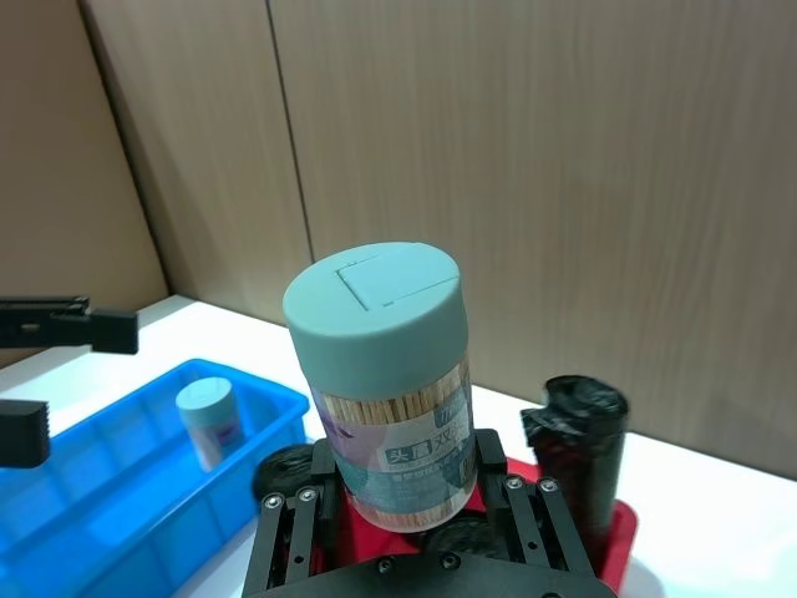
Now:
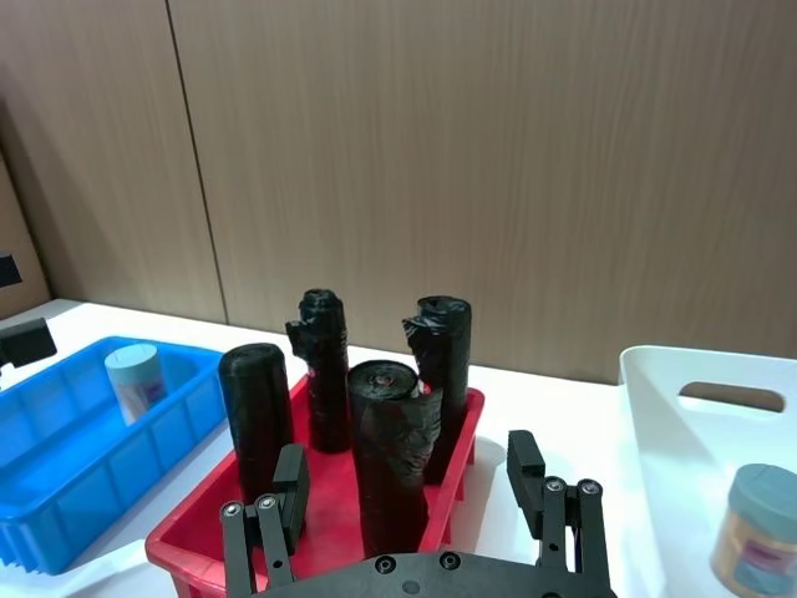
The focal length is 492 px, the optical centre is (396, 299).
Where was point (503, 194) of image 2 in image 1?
[683, 211]
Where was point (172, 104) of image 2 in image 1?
[269, 95]
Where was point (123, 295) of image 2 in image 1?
[229, 297]
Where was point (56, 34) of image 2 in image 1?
[163, 26]
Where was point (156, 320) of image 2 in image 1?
[257, 327]
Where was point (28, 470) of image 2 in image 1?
[101, 508]
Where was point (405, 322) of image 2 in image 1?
[525, 414]
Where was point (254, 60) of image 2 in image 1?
[355, 38]
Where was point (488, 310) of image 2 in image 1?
[645, 363]
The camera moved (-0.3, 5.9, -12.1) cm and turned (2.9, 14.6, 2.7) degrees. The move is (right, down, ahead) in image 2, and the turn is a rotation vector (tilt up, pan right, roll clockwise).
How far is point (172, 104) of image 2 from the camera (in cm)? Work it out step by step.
In image 1: (269, 95)
Lens distortion: small
Without the rotation = (269, 95) rotated by (-2.9, -14.6, -2.7) degrees = (117, 113)
Parallax in x = 117 − 172 = -55 px
Pixels from centre = 117 − 396 = -279 px
Depth = (focal length × move right − pixels from centre × move ahead) ÷ parallax = (492 × (-0.3) − (-279) × (-12.1)) ÷ (-55) = (-147.6 − 3375.9) ÷ (-55) = -3523.5 ÷ (-55) = 64.1 cm
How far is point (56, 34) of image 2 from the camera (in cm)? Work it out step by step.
In image 1: (163, 26)
Lens distortion: small
Without the rotation = (163, 26) rotated by (-2.9, -14.6, -2.7) degrees = (-21, 29)
Parallax in x = -21 − 56 = -77 px
Pixels from centre = -21 − 396 = -417 px
Depth = (focal length × move right − pixels from centre × move ahead) ÷ parallax = (492 × (-0.3) − (-417) × (-12.1)) ÷ (-77) = (-147.6 − 5045.7) ÷ (-77) = -5193.3 ÷ (-77) = 67.4 cm
